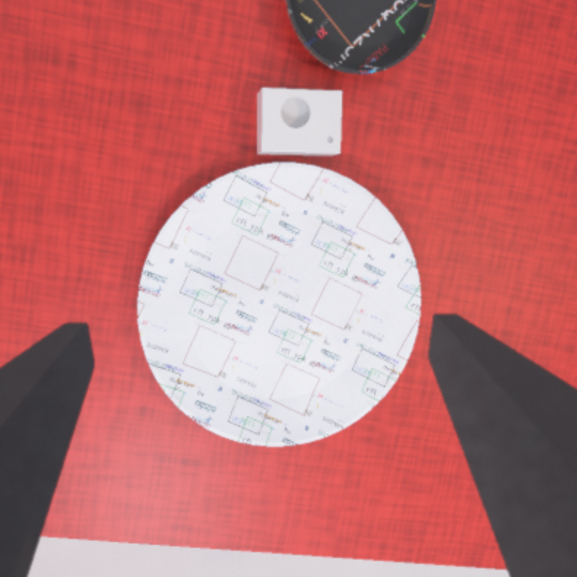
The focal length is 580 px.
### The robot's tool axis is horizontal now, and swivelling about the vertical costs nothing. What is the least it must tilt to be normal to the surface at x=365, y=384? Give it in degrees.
66°

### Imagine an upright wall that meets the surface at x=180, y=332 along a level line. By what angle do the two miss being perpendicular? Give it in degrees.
20°

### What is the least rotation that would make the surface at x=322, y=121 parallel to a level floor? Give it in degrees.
0°

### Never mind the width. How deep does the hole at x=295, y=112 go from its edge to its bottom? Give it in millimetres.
10 millimetres

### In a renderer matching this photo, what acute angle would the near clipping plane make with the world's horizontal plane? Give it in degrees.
14°

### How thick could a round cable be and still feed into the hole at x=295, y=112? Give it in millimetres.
22 millimetres

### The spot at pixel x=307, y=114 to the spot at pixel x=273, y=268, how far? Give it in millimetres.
121 millimetres

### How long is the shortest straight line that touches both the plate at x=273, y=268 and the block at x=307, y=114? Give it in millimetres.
8 millimetres

